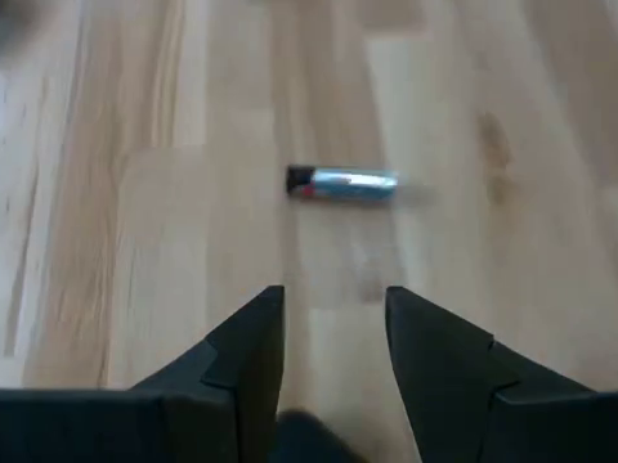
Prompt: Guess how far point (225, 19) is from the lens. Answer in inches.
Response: 9.5 in from the camera.

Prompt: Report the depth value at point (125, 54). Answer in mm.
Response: The depth is 238 mm.

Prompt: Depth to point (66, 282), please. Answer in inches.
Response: The depth is 7.7 in.

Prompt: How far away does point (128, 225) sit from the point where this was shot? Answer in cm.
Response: 20.2 cm, roughly.

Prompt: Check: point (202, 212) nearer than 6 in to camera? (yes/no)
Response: no

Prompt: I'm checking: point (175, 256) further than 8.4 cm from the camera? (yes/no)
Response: yes

